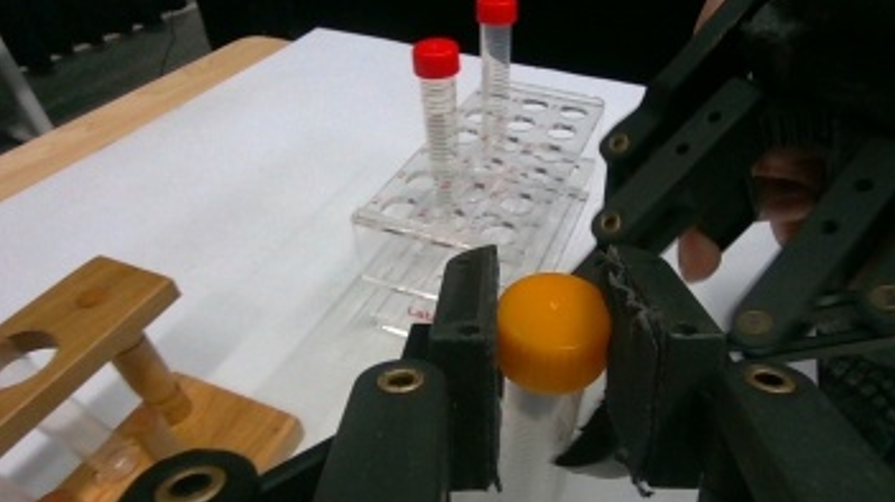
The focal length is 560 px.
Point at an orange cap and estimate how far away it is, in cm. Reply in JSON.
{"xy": [554, 329], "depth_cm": 8.5}
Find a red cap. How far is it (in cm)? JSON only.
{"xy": [498, 3], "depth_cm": 29.2}
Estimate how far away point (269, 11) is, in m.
1.32
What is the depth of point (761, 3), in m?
0.13
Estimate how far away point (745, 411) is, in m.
0.06
